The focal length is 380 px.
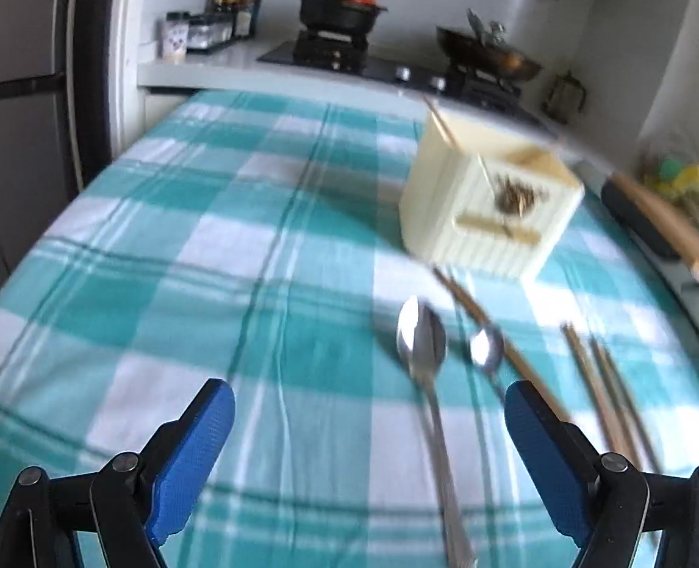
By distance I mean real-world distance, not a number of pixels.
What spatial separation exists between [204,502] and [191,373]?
90mm

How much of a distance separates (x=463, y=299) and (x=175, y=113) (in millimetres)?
558

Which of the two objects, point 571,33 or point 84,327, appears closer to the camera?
point 84,327

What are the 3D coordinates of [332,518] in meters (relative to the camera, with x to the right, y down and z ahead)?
(-0.011, 0.132, 0.184)

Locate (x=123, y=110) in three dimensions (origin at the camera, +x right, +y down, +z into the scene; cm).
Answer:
(-47.5, -35.9, 62.3)

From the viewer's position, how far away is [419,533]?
0.603 ft

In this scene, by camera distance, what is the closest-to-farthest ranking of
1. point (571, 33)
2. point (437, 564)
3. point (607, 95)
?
point (437, 564)
point (607, 95)
point (571, 33)

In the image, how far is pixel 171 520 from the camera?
64 mm

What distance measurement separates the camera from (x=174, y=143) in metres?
0.474

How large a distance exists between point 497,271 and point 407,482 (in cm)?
25.2

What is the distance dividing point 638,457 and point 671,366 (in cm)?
18.2

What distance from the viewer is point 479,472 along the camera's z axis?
0.220 metres

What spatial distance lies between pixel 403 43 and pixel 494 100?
429 millimetres

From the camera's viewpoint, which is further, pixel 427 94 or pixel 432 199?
pixel 427 94

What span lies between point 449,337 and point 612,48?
1245 millimetres

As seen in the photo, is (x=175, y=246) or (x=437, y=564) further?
(x=175, y=246)

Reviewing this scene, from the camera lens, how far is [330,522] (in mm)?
182

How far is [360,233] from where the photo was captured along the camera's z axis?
0.394 metres

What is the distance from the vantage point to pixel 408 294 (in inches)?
13.37

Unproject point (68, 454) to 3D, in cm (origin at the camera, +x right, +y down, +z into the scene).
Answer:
(-17.4, 10.4, 16.5)

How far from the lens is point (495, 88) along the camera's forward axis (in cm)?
86.6

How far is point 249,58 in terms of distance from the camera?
0.734 m

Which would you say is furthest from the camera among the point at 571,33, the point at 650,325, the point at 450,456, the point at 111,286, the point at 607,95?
the point at 571,33
